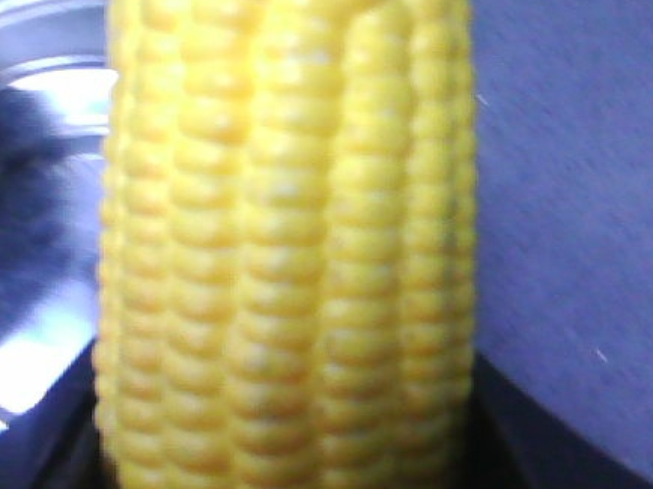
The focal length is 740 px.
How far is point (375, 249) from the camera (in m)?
0.071
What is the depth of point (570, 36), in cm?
41.6
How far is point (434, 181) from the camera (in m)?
0.074
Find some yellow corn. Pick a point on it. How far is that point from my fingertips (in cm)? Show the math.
Where the fingertips would meet: pixel (277, 384), depth ≈ 11.7 cm
Yellow corn: pixel (282, 357), depth ≈ 7.0 cm
Ahead = object depth − fingertip depth = 7.0 − 11.7 = -4.7 cm
Right of the fingertips ≈ -0.1 cm
Down from the fingertips ≈ -1.5 cm
Distance = √(ahead² + right² + down²) = √((-4.7)² + (-0.1)² + (-1.5)²) = 4.9 cm
